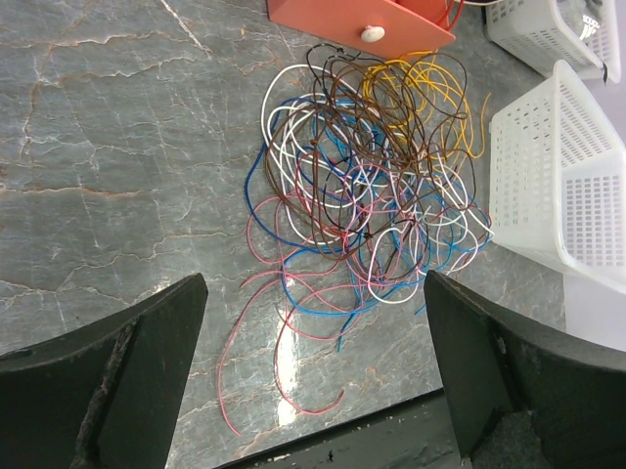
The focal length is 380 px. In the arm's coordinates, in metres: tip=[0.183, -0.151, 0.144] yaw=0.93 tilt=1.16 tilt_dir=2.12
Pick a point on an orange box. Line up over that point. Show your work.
Orange box: at (339, 21)
Going straight down, the gripper lands at: (182, 285)
Error right in the picture ≈ 0.113 m
Error up in the picture ≈ 0.226 m
Picture right, in the arm's axes = (cos(yaw), sin(yaw)) = (cos(0.93), sin(0.93)) = (0.598, 0.802)
Picture up, in the arm's axes = (-sin(yaw), cos(yaw)) = (-0.802, 0.598)
Move = error right · picture right + error up · picture up = 0.113 · (0.598, 0.802) + 0.226 · (-0.802, 0.598) = (-0.114, 0.226) m
Goal = tip + move = (0.183, -0.151) + (-0.114, 0.226) = (0.069, 0.075) m
Distance to move = √((-0.114)² + 0.226²) = 0.253 m
Lined up before the move (within 0.02 m)? 0.253 ≥ 0.02, so no
